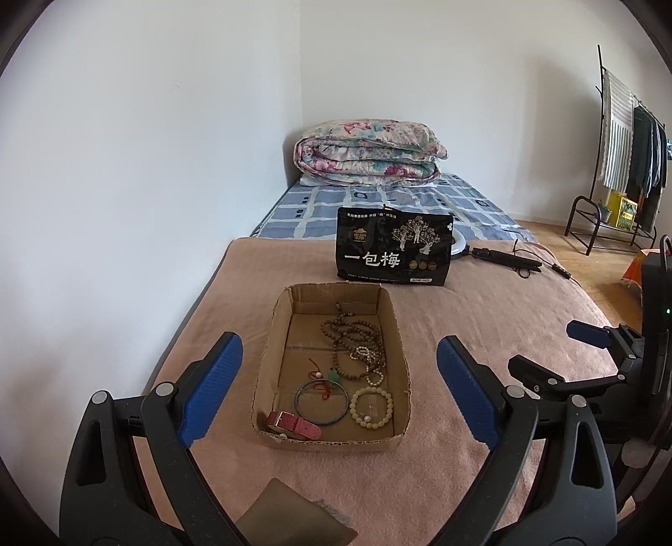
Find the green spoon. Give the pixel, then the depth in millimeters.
Green spoon not visible.
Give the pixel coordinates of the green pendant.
(x=333, y=375)
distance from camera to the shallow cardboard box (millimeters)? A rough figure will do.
324
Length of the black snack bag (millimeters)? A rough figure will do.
239
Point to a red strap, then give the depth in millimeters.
(x=294, y=424), 231 mm
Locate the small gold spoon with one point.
No small gold spoon in this image.
